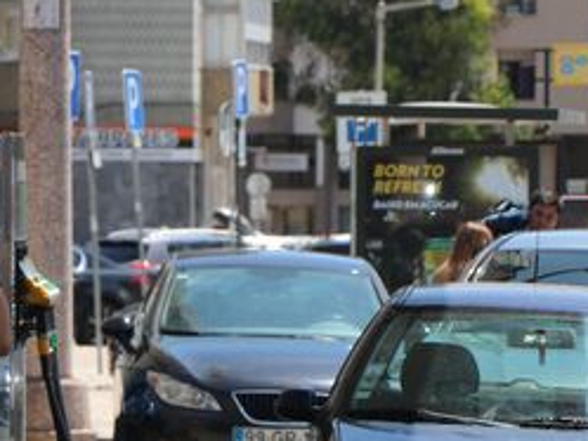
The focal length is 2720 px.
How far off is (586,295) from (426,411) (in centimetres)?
118

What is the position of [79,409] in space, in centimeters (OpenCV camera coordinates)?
(-143, 125, 1803)

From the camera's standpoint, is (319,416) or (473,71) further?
(473,71)

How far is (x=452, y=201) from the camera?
86.4ft

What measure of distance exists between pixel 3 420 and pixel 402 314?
1.64 metres

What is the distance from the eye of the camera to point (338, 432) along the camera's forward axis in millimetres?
9687

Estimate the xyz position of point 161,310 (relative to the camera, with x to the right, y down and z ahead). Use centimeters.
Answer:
(-85, 58, 1751)

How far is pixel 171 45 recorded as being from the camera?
59719 mm

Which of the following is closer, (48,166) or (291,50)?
(48,166)

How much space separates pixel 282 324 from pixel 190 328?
24.9 inches

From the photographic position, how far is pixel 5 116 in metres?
56.4

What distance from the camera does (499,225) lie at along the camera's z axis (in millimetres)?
20528

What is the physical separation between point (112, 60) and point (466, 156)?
3370cm

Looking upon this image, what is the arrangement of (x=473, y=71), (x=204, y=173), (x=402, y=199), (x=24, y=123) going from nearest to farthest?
(x=24, y=123) < (x=402, y=199) < (x=204, y=173) < (x=473, y=71)

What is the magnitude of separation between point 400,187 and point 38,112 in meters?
9.34

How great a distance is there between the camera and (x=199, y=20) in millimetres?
60222

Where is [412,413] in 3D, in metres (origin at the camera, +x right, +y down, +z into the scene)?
(0.43, 0.71, 9.93)

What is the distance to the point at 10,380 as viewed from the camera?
10040 millimetres

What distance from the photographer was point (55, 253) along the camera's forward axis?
17888 mm

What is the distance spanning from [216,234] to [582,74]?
21.2m

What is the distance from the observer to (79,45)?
60.1m

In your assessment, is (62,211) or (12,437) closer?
(12,437)

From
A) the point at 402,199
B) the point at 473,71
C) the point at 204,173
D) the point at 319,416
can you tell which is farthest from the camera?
the point at 473,71
